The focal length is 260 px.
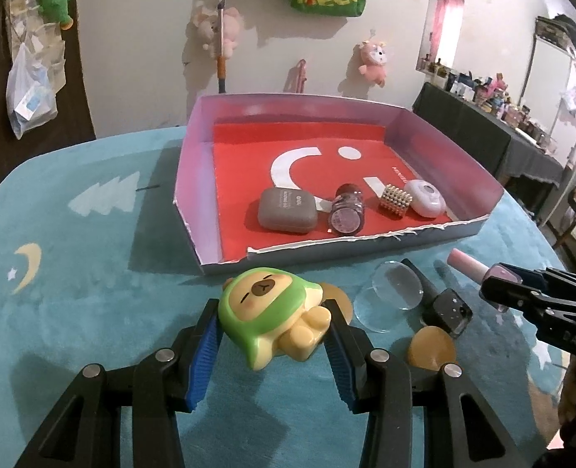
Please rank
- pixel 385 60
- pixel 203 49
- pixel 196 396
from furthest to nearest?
pixel 385 60 > pixel 203 49 > pixel 196 396

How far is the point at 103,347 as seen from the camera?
12.4 centimetres

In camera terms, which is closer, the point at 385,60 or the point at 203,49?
the point at 203,49

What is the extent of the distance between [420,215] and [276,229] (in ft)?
0.540

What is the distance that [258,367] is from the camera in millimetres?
91

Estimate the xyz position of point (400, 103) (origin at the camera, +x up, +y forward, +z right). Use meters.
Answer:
(0.776, 1.288, 0.681)

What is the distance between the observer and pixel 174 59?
2.863ft

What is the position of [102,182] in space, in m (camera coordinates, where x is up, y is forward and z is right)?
(0.064, 0.244, -0.221)

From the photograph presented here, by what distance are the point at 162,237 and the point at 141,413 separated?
17.3 centimetres

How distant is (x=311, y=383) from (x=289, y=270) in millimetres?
83

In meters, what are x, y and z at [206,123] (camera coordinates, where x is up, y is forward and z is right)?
(0.143, 0.297, -0.103)

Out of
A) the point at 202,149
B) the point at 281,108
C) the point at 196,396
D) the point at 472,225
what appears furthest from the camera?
the point at 281,108

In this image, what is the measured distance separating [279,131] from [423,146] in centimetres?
21.2

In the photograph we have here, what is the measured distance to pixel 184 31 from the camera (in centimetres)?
79.0

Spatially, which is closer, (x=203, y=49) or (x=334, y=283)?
(x=334, y=283)

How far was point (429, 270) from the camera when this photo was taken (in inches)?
8.09

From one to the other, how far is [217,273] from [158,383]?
120 mm

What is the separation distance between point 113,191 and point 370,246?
264 millimetres

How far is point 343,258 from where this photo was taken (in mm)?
202

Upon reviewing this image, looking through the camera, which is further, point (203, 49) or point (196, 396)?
point (203, 49)

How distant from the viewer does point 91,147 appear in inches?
12.15

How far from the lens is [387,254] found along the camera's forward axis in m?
0.212

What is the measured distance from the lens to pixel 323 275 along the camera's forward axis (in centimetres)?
19.0
